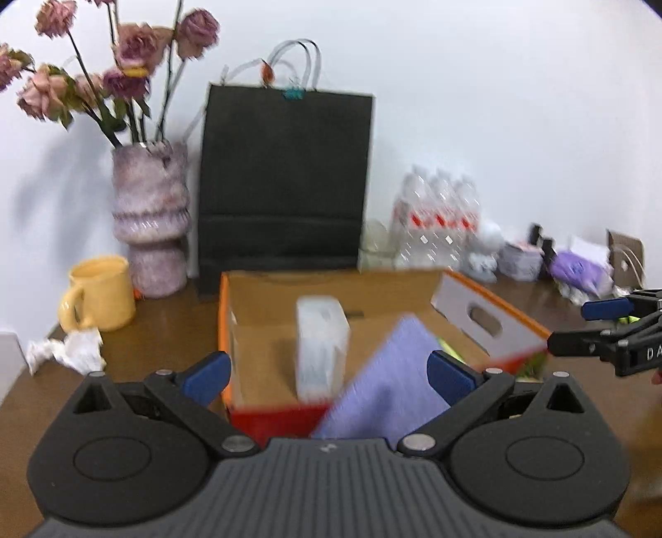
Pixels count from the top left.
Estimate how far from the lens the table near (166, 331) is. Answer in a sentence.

The image puts the table near (166, 331) at a depth of 36.5 cm.

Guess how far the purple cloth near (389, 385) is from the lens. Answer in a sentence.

The purple cloth near (389, 385) sits 19.3 cm from the camera.

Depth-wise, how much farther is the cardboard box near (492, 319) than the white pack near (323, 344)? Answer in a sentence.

The depth of the cardboard box near (492, 319) exceeds that of the white pack near (323, 344) by 11.7 cm.

